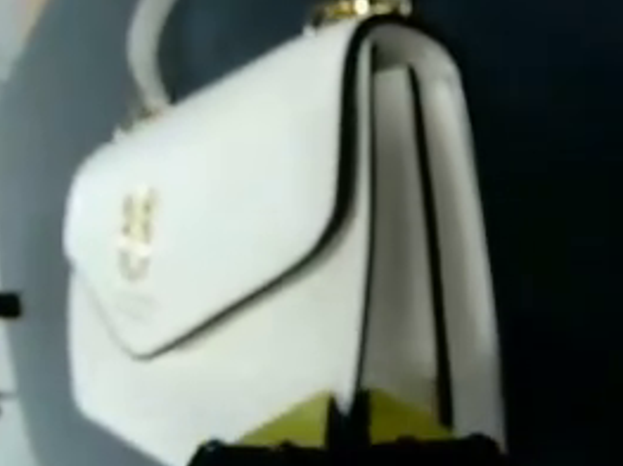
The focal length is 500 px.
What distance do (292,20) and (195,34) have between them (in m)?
0.079

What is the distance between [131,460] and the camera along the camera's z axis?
0.362 meters

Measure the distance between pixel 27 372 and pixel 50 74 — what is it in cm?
48.1

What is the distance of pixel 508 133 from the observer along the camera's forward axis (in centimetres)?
12.8

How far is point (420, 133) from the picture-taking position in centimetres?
13.5

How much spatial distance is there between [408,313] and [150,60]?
0.224 metres

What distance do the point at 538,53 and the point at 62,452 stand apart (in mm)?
701

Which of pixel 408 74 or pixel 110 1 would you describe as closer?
pixel 408 74

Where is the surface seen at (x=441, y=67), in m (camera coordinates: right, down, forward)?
(0.037, -0.048, 0.136)

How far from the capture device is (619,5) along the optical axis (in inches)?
3.95

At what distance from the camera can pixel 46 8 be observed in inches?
20.30

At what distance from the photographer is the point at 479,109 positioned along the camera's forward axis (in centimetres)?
13.4

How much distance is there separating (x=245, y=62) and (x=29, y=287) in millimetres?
532

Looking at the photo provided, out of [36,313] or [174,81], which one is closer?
[174,81]

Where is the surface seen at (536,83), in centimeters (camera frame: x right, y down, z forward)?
(6.0, -3.9, 12.1)

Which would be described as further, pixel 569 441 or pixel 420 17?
pixel 420 17

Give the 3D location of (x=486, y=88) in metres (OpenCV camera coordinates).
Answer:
(0.049, -0.040, 0.132)

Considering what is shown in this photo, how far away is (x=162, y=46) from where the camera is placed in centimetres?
27.3

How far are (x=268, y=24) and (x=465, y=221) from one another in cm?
12.6

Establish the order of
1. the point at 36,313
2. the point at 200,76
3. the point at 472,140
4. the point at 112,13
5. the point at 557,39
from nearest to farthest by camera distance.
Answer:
the point at 557,39, the point at 472,140, the point at 200,76, the point at 112,13, the point at 36,313

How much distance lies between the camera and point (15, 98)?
2.120 ft

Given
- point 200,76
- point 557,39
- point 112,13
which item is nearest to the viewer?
point 557,39

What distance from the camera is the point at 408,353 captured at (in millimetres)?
122
